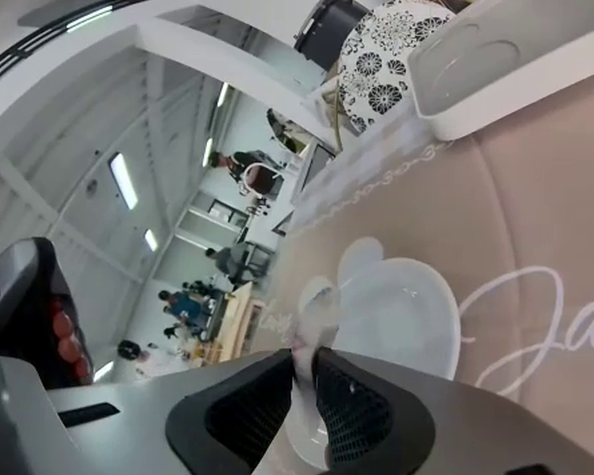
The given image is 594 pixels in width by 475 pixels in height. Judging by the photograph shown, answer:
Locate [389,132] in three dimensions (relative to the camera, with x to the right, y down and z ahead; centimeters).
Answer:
(11.7, -13.6, 23.1)

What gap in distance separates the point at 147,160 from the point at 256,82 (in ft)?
8.163

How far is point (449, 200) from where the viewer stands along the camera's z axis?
0.400ft

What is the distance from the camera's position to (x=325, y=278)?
0.219 meters

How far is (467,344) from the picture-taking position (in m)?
0.075

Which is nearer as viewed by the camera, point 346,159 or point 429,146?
point 429,146

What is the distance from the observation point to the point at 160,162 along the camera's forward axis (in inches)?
124.23

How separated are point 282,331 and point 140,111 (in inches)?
123.31

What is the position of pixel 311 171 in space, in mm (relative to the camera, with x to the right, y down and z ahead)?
(100, -456, 1356)

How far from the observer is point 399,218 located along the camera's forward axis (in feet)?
0.523

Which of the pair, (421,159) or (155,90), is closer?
(421,159)

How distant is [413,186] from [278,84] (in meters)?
1.633

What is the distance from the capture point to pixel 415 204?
0.490ft

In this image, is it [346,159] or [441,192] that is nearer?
[441,192]

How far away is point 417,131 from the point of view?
183 mm

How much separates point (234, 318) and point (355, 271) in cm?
153.5

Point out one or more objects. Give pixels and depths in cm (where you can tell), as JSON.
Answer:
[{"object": "plate", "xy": [402, 312], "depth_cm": 11.6}, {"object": "tray", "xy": [535, 34]}]

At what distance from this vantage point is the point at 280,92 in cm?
138.1
